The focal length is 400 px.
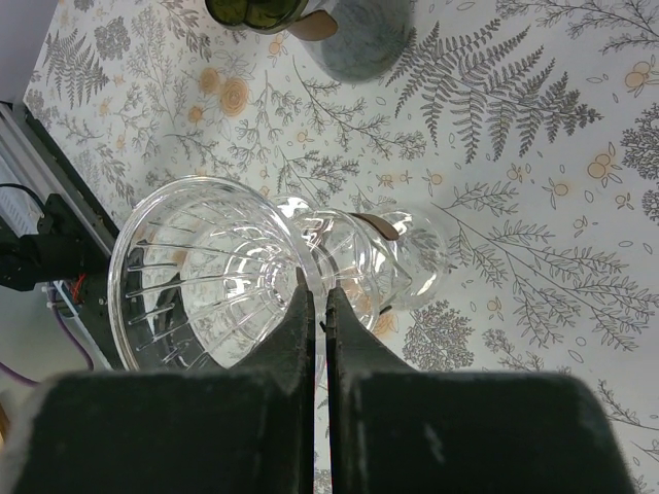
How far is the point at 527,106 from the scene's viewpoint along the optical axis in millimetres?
289

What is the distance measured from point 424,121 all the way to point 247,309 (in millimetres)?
212

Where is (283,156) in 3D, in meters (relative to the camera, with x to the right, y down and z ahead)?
(-0.043, -0.088, 0.390)

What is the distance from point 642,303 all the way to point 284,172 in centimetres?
30.1

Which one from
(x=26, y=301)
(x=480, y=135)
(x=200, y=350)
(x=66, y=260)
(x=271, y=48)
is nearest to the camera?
(x=200, y=350)

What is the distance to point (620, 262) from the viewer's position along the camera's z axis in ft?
0.879

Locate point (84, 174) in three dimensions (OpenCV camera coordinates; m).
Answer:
(-0.331, -0.101, 0.545)

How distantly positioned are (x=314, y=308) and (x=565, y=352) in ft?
0.804

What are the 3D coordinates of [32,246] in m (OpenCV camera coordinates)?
(-0.358, -0.002, 0.483)

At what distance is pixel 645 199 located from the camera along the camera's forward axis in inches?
10.23

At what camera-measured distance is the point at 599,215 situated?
27.2 cm

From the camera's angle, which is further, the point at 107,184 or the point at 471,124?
the point at 107,184

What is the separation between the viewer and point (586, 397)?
0.032 metres

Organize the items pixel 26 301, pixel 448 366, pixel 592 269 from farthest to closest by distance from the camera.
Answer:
1. pixel 26 301
2. pixel 448 366
3. pixel 592 269

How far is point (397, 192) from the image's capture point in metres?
0.339

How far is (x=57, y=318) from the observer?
1.888ft

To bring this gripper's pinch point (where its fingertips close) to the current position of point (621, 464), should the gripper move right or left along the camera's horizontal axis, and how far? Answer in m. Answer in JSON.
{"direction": "right", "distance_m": 0.024}

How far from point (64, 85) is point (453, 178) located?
1.810ft

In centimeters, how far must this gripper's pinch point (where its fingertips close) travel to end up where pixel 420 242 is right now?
20.0

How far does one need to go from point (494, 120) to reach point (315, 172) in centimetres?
15.7

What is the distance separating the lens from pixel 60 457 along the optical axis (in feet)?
0.097

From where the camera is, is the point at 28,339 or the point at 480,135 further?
the point at 28,339

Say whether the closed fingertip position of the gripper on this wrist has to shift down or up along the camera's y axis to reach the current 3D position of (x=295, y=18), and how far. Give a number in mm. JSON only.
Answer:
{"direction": "up", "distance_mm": 148}

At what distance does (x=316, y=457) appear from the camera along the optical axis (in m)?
0.077

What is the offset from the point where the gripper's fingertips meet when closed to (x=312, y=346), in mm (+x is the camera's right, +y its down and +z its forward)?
(-1, 5, -58)

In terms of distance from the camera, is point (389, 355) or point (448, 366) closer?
point (389, 355)
